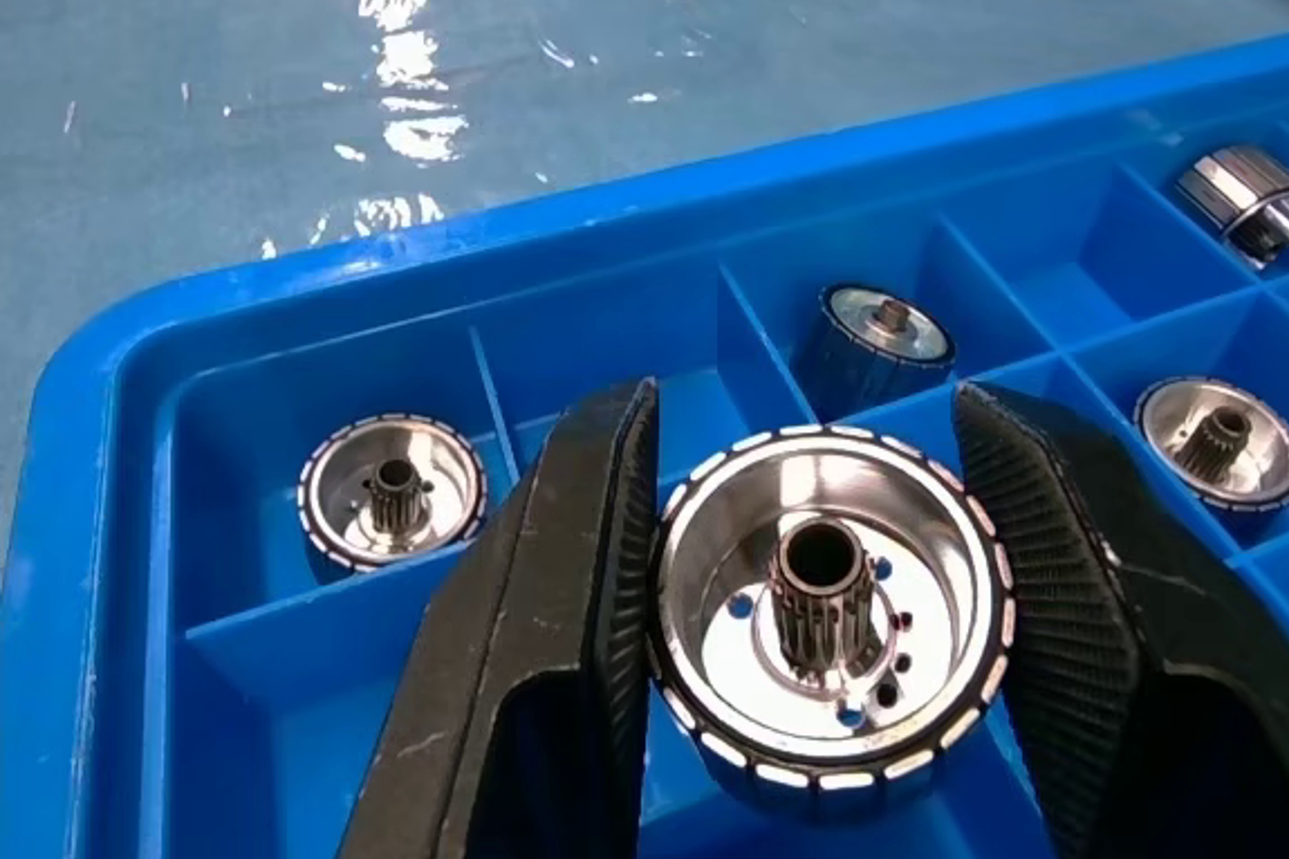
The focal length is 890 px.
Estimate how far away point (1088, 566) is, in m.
0.07
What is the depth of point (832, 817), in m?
0.08
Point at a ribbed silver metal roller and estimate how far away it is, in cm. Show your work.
Position in the image: (835, 604)
Endpoints: (832, 427), (832, 815)
Apparent size = 815 - 427 = 388 px
True size: about 3.6 cm
Distance from the camera = focal length * true size / apparent size = 890 * 3.6 / 388 = 8.3 cm
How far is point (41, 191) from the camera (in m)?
0.27
